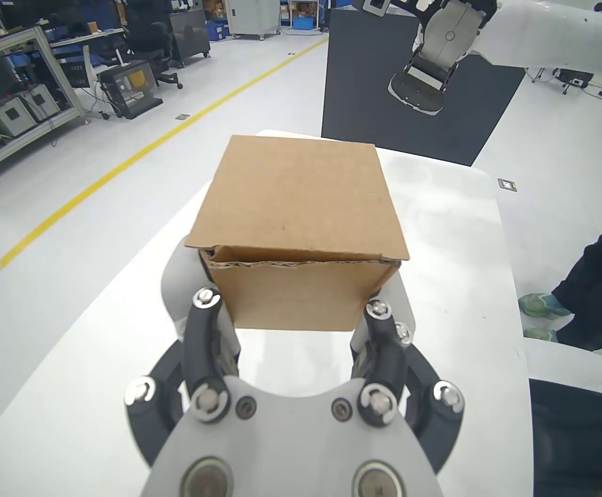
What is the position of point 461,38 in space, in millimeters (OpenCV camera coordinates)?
(173, -219, 207)

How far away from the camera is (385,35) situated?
77.2 centimetres

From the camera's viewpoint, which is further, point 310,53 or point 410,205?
point 310,53

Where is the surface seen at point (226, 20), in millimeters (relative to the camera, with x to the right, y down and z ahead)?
(-1477, -5095, 4623)

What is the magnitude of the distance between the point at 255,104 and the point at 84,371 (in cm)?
273.1

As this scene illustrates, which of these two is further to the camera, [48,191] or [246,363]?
[48,191]

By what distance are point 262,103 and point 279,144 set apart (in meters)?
2.761

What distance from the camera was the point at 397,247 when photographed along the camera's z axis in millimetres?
82

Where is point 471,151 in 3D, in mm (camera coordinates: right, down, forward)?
(792, -441, 956)

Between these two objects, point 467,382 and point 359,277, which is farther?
point 467,382

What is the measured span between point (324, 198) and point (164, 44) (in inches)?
150.59

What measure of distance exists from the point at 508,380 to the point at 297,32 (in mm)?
7154

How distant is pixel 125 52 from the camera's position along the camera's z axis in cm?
236.7

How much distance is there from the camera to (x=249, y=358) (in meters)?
0.279

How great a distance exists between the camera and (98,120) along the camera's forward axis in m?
2.215

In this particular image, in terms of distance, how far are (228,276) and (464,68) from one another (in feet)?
3.783

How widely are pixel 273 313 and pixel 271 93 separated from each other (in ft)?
10.141

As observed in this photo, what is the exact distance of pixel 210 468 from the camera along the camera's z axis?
48 millimetres

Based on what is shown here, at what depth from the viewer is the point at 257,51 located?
3.858 meters

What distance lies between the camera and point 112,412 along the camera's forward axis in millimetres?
244

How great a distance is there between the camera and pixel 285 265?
0.084 m

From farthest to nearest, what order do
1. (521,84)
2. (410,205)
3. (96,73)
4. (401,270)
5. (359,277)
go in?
(521,84), (96,73), (410,205), (401,270), (359,277)

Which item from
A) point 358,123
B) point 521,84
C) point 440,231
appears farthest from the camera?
point 521,84
